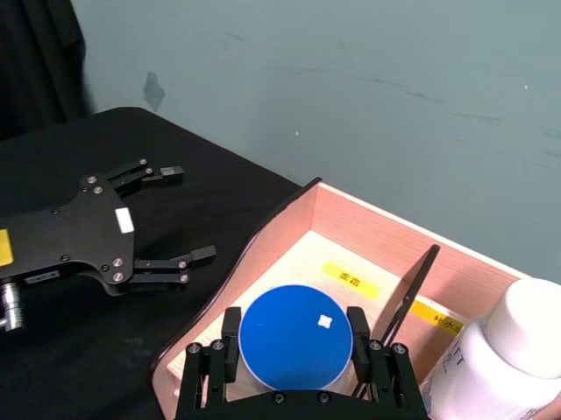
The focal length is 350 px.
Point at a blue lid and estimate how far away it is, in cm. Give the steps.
Position in the image: (294, 330)
Edges: (239, 337), (351, 337)
Span in pixels = 351 - 239 = 112 px
Actual span ≈ 4.6 cm
Depth = focal length · actual span / span in pixels = 350 · 4.6 / 112 = 14.4 cm
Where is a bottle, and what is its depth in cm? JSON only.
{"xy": [497, 372], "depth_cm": 15.2}
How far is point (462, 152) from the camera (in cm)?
37.1
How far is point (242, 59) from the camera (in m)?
0.50
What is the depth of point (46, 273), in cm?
21.7
